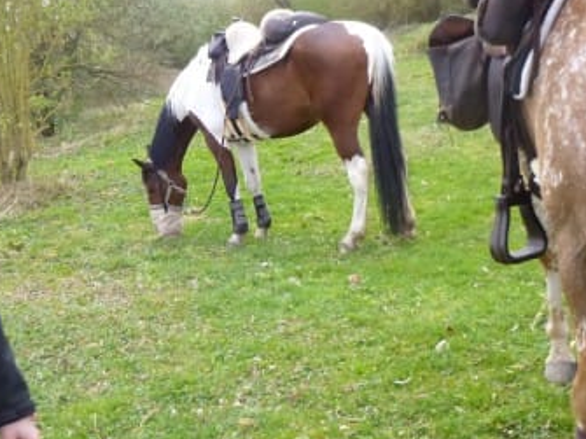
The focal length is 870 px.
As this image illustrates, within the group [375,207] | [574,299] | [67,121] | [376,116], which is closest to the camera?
[574,299]

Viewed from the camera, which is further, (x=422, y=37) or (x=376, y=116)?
(x=422, y=37)

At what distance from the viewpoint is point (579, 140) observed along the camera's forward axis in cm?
293

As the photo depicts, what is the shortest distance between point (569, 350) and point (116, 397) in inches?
96.7

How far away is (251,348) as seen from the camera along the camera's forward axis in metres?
5.47

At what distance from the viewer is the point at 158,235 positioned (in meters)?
8.71

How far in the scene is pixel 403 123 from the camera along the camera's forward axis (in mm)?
12853

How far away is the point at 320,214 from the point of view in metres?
8.80

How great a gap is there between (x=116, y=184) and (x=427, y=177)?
14.1 feet

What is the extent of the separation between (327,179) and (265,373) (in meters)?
5.39

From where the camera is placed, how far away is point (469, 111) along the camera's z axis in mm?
4515

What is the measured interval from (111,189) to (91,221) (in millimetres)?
1637

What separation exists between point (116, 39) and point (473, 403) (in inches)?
645

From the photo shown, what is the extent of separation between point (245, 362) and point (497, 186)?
14.0ft

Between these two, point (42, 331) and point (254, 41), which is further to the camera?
point (254, 41)

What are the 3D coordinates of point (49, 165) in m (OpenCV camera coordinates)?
(-3.93, -0.88, 13.67)

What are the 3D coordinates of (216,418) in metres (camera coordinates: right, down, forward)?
(-0.41, 1.05, 4.58)

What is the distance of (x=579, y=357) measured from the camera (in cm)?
321

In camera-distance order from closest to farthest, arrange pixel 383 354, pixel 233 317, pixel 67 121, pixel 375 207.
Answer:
pixel 383 354 → pixel 233 317 → pixel 375 207 → pixel 67 121

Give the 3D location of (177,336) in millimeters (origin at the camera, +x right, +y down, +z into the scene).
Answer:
(-789, 791, 5851)

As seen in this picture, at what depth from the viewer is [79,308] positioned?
21.9 feet

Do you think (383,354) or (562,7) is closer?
(562,7)

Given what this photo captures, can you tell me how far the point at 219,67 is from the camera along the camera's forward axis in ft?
26.8
